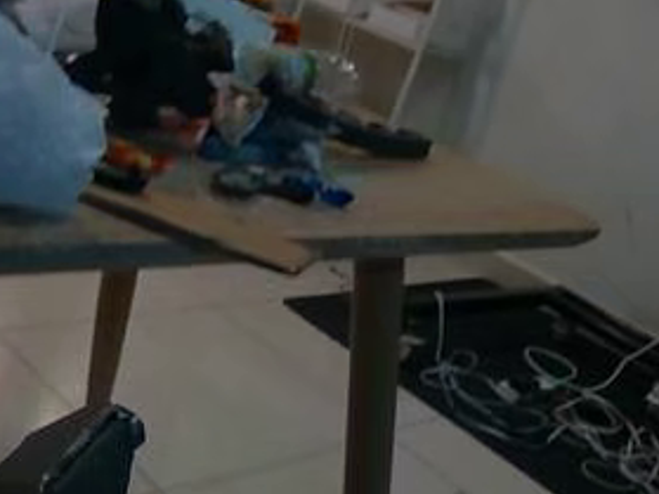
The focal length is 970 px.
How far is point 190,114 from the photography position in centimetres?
68.8

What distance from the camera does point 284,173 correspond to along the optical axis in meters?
0.735

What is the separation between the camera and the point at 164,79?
668 millimetres

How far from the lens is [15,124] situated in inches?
19.28

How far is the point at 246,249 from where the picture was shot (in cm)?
54.8

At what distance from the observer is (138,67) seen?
26.68 inches
